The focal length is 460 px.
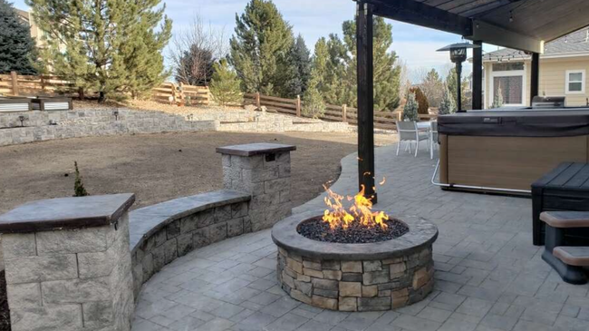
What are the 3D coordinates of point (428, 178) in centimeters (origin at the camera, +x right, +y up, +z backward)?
(215, -20, -743)

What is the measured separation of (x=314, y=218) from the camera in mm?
3883

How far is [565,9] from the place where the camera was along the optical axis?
9.78 meters

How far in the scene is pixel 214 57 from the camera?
24453mm

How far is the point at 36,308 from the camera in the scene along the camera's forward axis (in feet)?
7.98

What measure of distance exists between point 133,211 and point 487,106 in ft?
50.5

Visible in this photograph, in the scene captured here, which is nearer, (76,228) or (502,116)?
(76,228)

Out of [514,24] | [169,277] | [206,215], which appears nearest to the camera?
[169,277]

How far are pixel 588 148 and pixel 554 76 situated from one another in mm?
12016

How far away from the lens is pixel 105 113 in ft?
43.4

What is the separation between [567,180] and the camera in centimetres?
421

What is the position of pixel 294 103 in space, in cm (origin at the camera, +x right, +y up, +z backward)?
(-2, 276, -2066)

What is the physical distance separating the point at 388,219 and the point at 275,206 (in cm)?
161

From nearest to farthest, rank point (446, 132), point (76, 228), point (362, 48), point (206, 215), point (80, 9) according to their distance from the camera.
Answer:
1. point (76, 228)
2. point (206, 215)
3. point (362, 48)
4. point (446, 132)
5. point (80, 9)

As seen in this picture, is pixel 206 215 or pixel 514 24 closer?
pixel 206 215

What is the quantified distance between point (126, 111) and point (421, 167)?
30.6 ft

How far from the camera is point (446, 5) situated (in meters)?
7.21

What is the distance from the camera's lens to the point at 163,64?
16.0 m

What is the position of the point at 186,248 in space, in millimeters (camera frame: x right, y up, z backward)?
(-989, -761, -4211)

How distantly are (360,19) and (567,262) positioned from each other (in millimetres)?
3446

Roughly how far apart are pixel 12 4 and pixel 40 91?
4865 millimetres

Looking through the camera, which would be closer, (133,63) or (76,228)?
(76,228)

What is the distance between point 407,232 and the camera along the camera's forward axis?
3.38 metres
